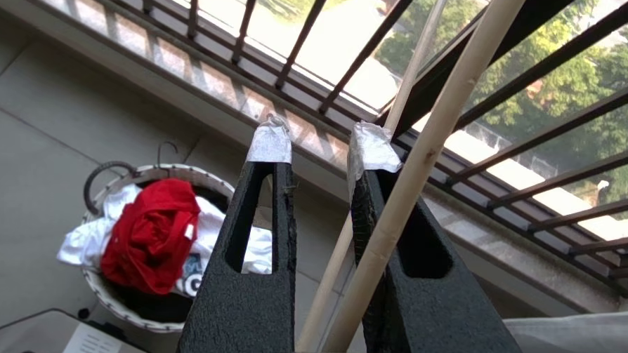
<question>Next, the distance between pixel (x=381, y=96) and the red garment near (x=149, y=232). Use cm.</question>
<answer>62.0cm.</answer>
<question>Estimate depth: the red garment near (x=149, y=232). Use cm.</question>
<answer>83.6cm.</answer>
<question>Depth-wise, how much farther is pixel (x=71, y=35) than pixel (x=621, y=176) in cm?</question>
<answer>18.8cm.</answer>
<question>Estimate the distance from the camera to pixel (x=11, y=212). Use cm.</question>
<answer>116.4cm.</answer>
<question>Which is further off, pixel (x=581, y=107) or pixel (x=381, y=96)?</question>
<answer>Pixel (x=381, y=96).</answer>
<question>Camera-to-pixel (x=76, y=118) range in cm?</question>
<answer>126.5cm.</answer>
<question>How far from pixel (x=11, y=212) is pixel (x=227, y=102) in cm?</question>
<answer>66.1cm.</answer>
